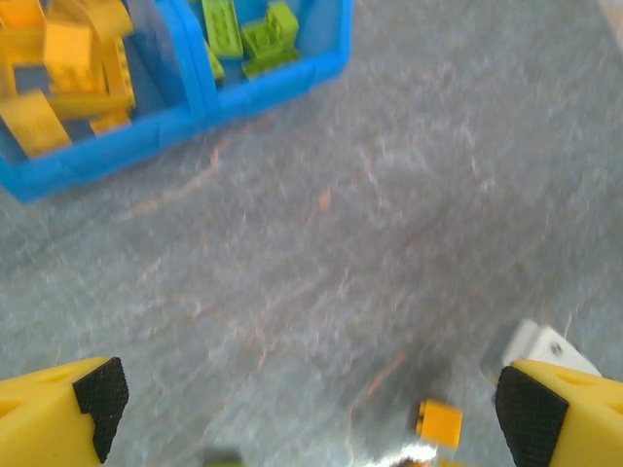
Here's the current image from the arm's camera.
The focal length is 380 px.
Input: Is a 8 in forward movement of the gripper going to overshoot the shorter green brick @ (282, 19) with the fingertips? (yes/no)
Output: No
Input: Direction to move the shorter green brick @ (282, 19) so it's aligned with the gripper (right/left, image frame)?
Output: right
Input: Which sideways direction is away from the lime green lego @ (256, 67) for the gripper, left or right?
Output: right
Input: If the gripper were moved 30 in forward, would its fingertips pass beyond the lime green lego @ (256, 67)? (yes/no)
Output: Yes
